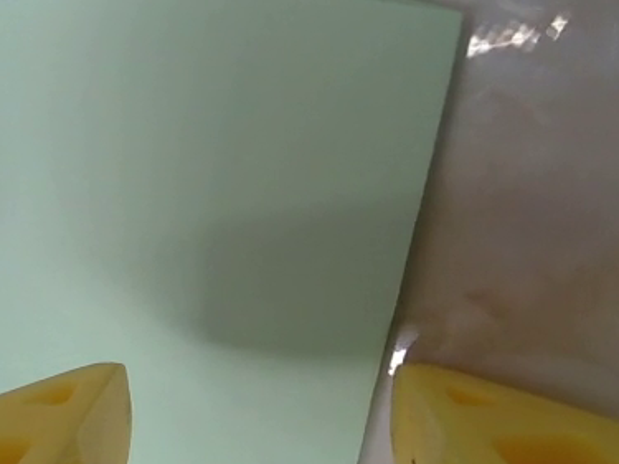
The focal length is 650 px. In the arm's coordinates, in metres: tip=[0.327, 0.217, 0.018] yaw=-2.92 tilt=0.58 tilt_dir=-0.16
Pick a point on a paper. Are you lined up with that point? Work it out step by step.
Paper: pixel (192, 177)
Spot straight below the gripper: (297, 358)
Gap right in the picture ≈ -0.019 m
Gap up in the picture ≈ 0.028 m
Picture right, in the arm's axes = (cos(yaw), sin(yaw)) = (cos(-2.92), sin(-2.92)) = (-0.976, -0.220)
Picture up, in the arm's axes = (-sin(yaw), cos(yaw)) = (0.220, -0.976)
Move = gap right × picture right + gap up × picture up = -0.019 × (-0.976, -0.220) + 0.028 × (0.220, -0.976) = (0.025, -0.023) m
Target = tip + move = (0.327, 0.217) + (0.025, -0.023) = (0.352, 0.194) m
Length of the move = √(0.025² + (-0.023)²) = 0.034 m
Lined up (within 0.02 m)? 0.034 ≥ 0.02, so no
